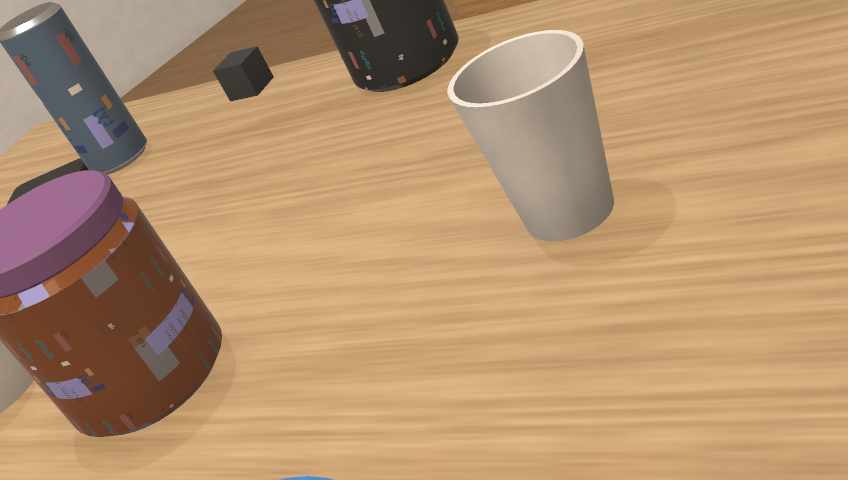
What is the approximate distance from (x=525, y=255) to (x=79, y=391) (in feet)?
0.728

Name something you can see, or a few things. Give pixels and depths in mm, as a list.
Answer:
- can [73, 87]: 730 mm
- cube [243, 74]: 775 mm

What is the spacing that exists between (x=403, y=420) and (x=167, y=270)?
0.478ft

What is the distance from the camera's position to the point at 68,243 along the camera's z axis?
1.372 feet

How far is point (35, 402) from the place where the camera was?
1.742 ft

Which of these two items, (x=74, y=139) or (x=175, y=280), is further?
(x=74, y=139)

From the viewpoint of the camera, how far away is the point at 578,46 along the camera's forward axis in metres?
0.421

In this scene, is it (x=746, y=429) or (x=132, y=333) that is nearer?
(x=746, y=429)

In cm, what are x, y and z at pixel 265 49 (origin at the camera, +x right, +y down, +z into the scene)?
(-63.7, -76.5, 380.1)

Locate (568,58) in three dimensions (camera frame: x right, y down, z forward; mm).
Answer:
(68, -85, 443)

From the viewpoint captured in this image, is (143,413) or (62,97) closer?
(143,413)

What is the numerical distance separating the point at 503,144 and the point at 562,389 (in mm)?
114

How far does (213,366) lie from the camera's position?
0.489 metres

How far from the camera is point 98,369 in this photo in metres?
0.441

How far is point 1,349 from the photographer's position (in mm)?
534

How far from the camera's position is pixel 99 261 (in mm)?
426

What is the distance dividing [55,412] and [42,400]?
0.021m

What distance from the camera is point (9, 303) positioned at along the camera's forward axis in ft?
1.385
